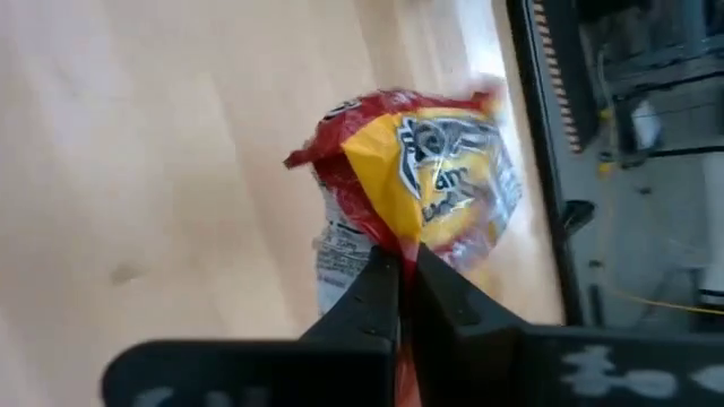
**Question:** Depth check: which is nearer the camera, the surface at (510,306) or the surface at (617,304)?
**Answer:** the surface at (510,306)

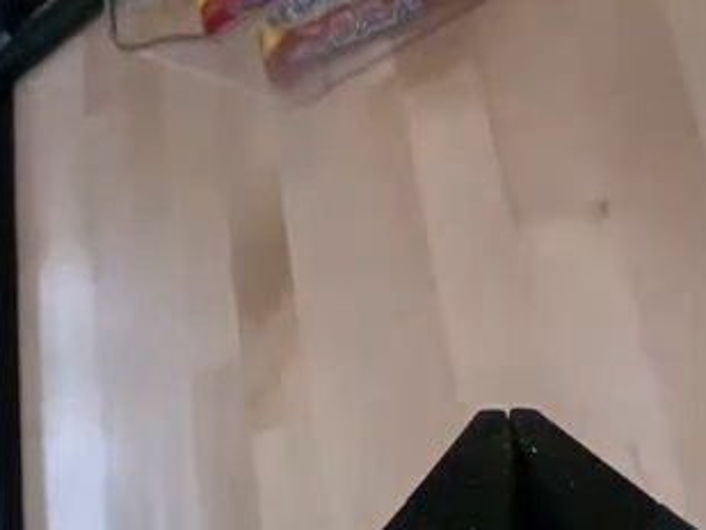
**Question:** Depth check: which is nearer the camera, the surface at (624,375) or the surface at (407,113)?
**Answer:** the surface at (624,375)

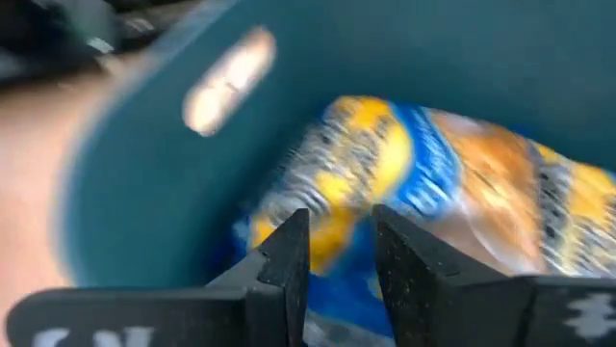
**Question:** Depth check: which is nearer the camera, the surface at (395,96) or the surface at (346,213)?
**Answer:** the surface at (346,213)

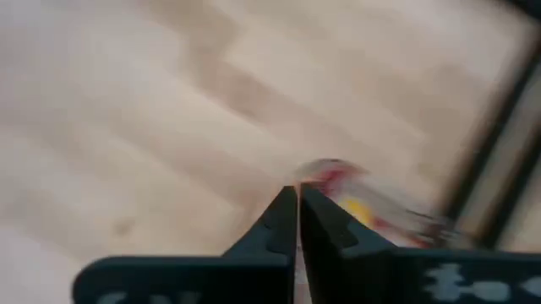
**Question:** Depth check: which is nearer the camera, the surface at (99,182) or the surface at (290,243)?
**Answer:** the surface at (290,243)

